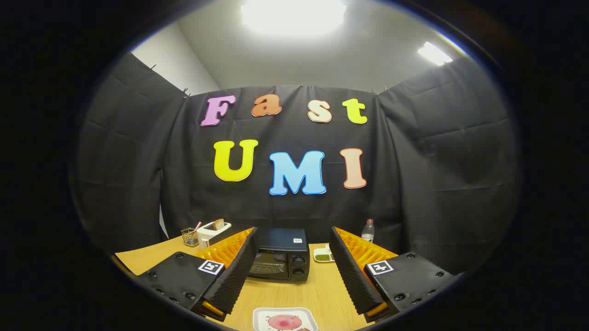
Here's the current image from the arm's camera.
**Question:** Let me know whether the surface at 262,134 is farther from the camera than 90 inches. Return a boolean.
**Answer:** False

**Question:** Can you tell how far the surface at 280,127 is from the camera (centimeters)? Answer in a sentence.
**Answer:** From where the picture was taken, the surface at 280,127 is about 101.7 centimeters away.

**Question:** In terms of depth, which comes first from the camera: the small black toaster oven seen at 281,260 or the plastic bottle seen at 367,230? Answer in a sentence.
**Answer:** Comparing the small black toaster oven seen at 281,260 with the plastic bottle seen at 367,230, the nearer to the camera is the small black toaster oven.

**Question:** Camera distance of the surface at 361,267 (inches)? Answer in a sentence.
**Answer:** The z-distance from the camera to the surface at 361,267 is 2.8 inches.

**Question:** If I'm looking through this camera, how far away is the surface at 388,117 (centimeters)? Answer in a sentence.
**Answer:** Relative to the camera, the surface at 388,117 sits at a depth of 99.3 centimeters.

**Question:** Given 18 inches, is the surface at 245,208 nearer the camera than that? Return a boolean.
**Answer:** False

